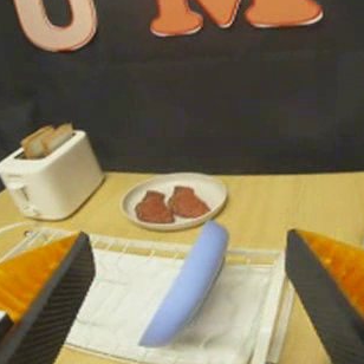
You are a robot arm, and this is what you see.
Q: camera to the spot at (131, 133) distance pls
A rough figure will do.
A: roughly 86 cm
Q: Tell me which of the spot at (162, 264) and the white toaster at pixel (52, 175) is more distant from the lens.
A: the white toaster at pixel (52, 175)
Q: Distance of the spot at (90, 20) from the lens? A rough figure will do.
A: roughly 72 cm
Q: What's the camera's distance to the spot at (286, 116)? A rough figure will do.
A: roughly 72 cm
